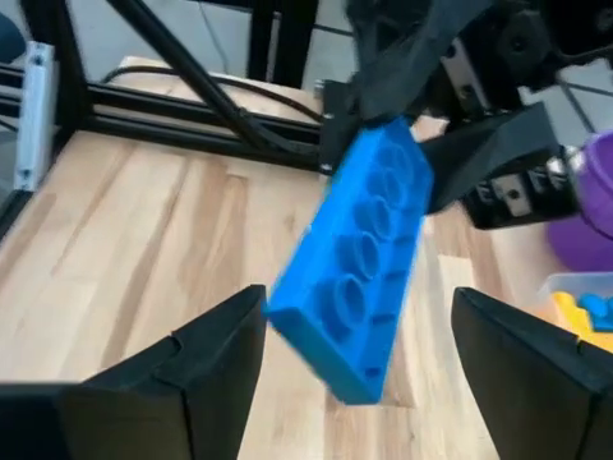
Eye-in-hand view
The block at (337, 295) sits 8 cm from the camera.
